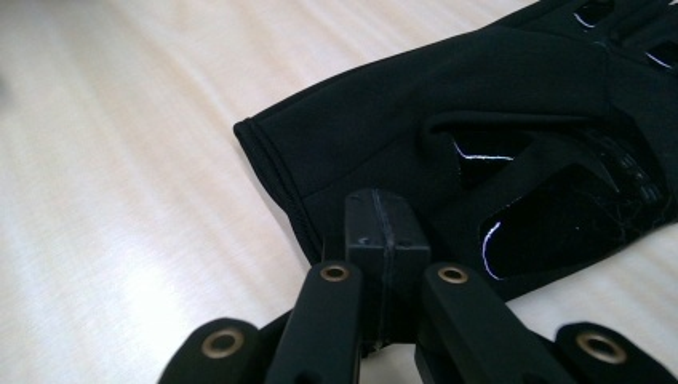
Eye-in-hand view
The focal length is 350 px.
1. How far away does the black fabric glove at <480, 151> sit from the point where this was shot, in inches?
about 4.5 inches
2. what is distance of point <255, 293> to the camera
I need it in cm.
about 11.2 centimeters
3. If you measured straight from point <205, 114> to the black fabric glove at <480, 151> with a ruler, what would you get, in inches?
about 4.3 inches
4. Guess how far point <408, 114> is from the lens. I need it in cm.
about 12.5 centimeters
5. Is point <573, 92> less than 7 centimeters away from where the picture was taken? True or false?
false
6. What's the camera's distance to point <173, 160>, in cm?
about 13.7 centimeters
